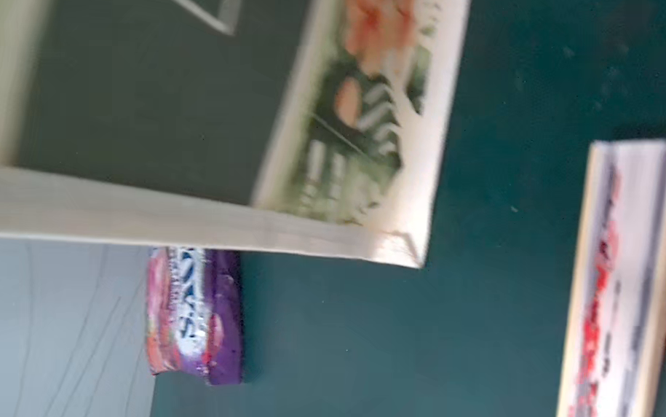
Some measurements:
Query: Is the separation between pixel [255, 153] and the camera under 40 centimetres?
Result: Yes.
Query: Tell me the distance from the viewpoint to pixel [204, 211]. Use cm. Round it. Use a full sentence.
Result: Pixel [204, 211] is at a depth of 16 centimetres.
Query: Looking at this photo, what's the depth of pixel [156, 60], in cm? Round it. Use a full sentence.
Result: Pixel [156, 60] lies at roughly 15 centimetres from the camera.
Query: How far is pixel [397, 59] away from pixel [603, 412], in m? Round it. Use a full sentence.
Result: Pixel [397, 59] and pixel [603, 412] are 0.14 metres apart.
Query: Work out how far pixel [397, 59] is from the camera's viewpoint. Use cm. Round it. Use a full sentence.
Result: The range from the camera to pixel [397, 59] is 20 centimetres.
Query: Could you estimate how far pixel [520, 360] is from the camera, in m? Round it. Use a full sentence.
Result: The camera is separated from pixel [520, 360] by 0.17 metres.
